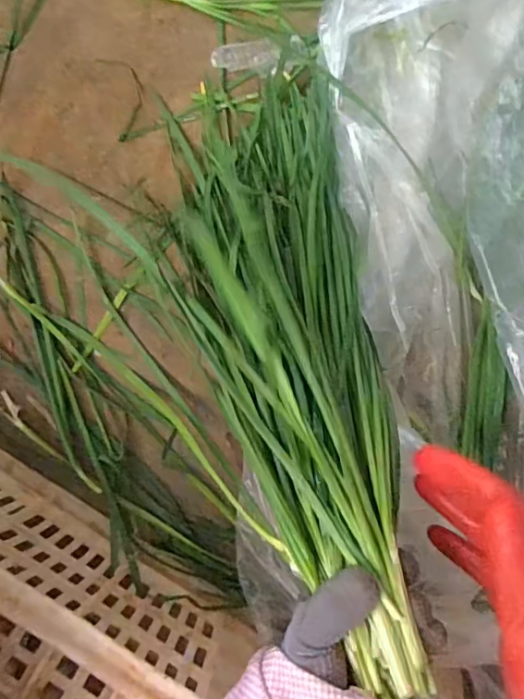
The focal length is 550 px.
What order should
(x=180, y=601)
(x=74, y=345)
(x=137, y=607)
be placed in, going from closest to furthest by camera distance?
(x=137, y=607)
(x=180, y=601)
(x=74, y=345)

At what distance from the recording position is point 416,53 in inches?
20.12

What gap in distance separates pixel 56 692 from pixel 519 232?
49.8 cm

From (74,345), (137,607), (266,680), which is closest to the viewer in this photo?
(266,680)

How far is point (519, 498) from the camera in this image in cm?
30.5

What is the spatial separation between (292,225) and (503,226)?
194 millimetres

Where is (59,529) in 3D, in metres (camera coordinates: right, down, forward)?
(-0.173, 0.154, 0.468)

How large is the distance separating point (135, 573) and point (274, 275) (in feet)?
0.90

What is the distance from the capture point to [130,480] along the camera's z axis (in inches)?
19.75

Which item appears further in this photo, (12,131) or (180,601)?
(12,131)

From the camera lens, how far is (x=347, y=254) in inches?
17.97

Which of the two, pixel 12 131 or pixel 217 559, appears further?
pixel 12 131

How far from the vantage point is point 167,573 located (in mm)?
480

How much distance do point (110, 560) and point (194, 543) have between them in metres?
0.07

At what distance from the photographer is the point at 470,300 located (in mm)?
497

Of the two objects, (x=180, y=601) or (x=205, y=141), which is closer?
(x=180, y=601)

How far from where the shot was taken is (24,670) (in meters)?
0.33

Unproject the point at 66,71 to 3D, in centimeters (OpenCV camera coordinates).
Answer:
(-19.3, -27.4, 54.3)

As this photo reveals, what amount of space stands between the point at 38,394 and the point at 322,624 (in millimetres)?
344

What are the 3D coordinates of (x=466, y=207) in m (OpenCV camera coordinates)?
(0.182, -0.126, 0.491)

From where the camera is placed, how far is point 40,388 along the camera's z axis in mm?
515

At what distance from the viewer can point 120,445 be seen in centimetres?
50.7

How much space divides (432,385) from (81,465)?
0.32 metres
